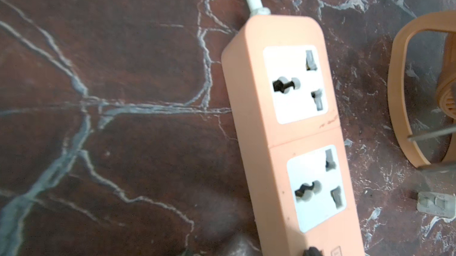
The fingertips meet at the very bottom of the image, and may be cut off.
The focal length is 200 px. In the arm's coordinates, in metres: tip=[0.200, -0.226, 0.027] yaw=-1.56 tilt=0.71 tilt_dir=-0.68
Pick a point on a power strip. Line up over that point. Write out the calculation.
Power strip: at (274, 58)
Where the gripper would land: (230, 240)
Gap right in the image ≈ 0.010 m
Gap up in the image ≈ 0.086 m
Image right, in the arm's axes = (cos(yaw), sin(yaw)) = (cos(-1.56), sin(-1.56)) = (0.011, -1.000)
Image up, in the arm's axes = (-sin(yaw), cos(yaw)) = (1.000, 0.011)
Move = gap right × image right + gap up × image up = 0.010 × (0.011, -1.000) + 0.086 × (1.000, 0.011) = (0.086, -0.009) m
Target = tip + move = (0.200, -0.226) + (0.086, -0.009) = (0.286, -0.235) m
Length of the move = √(0.086² + (-0.009)²) = 0.086 m
Already lined up (within 0.02 m)? 0.086 ≥ 0.02, so no
